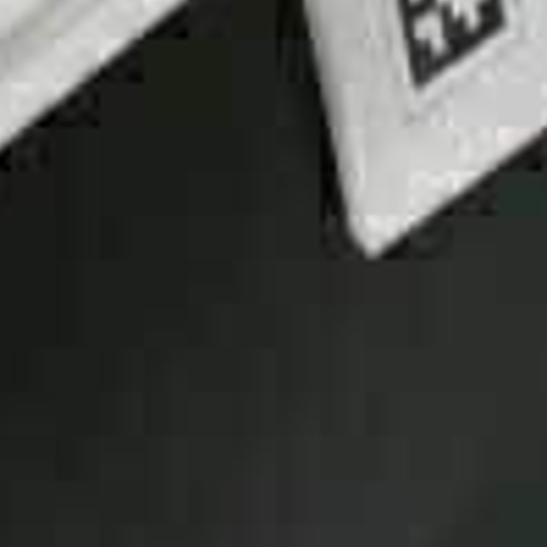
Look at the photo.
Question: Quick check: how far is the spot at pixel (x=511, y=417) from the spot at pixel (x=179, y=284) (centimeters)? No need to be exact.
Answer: 8 centimeters.

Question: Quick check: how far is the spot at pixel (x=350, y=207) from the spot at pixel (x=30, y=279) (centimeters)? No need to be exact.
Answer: 7 centimeters.

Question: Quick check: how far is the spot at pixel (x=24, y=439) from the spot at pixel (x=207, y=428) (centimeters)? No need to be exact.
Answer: 4 centimeters.

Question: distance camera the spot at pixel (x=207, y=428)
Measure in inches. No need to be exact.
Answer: 7 inches.

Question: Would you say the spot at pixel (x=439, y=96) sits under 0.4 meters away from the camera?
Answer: Yes.

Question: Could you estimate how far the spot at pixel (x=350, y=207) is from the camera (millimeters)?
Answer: 182 millimeters.

